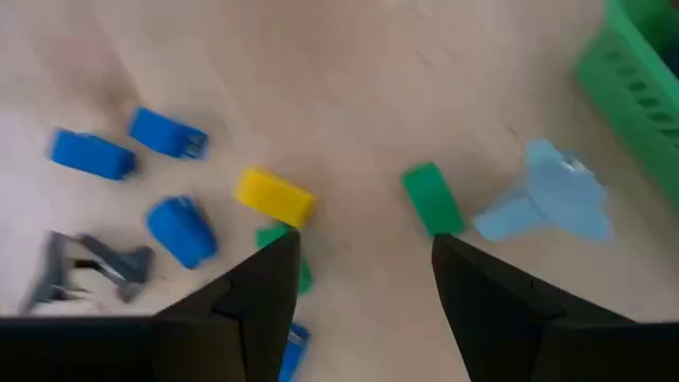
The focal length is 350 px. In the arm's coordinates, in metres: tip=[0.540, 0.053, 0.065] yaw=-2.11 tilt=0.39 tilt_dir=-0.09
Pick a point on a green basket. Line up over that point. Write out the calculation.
Green basket: at (628, 81)
Going straight down, the gripper lands at: (382, 225)
Error right in the image ~ 0.093 m
Error up in the image ~ 0.060 m
Image right, in the arm's axes = (cos(yaw), sin(yaw)) = (cos(-2.11), sin(-2.11)) = (-0.513, -0.858)
Image up, in the arm's axes = (-sin(yaw), cos(yaw)) = (0.858, -0.513)
Move = error right * image right + error up * image up = 0.093 * (-0.513, -0.858) + 0.060 * (0.858, -0.513) = (0.004, -0.111) m
Goal = tip + move = (0.540, 0.053) + (0.004, -0.111) = (0.544, -0.058) m
Length of the move = sqrt(0.004**2 + (-0.111)**2) = 0.111 m
Lined up before the move (within 0.02 m)? 0.111 >= 0.02, so no
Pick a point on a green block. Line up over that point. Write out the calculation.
Green block: at (422, 179)
Going straight down, the gripper lands at: (382, 225)
Error right in the image ~ 0.019 m
Error up in the image ~ 0.024 m
Image right, in the arm's axes = (cos(yaw), sin(yaw)) = (cos(-2.11), sin(-2.11)) = (-0.513, -0.858)
Image up, in the arm's axes = (-sin(yaw), cos(yaw)) = (0.858, -0.513)
Move = error right * image right + error up * image up = 0.019 * (-0.513, -0.858) + 0.024 * (0.858, -0.513) = (0.011, -0.029) m
Goal = tip + move = (0.540, 0.053) + (0.011, -0.029) = (0.551, 0.024) m
Length of the move = sqrt(0.011**2 + (-0.029)**2) = 0.031 m
Lined up before the move (within 0.02 m)? 0.031 >= 0.02, so no
